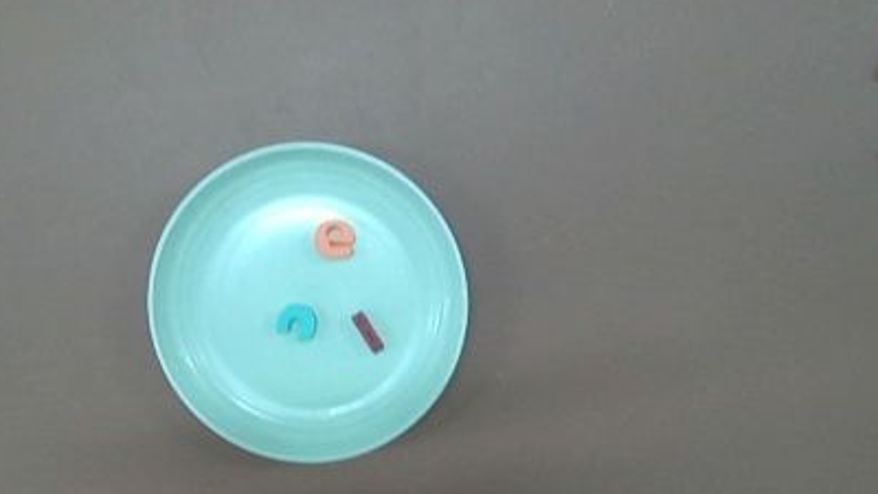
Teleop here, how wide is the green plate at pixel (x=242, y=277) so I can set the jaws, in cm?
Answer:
about 19.5 centimetres
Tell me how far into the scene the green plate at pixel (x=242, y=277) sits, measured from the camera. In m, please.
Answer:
about 0.541 metres
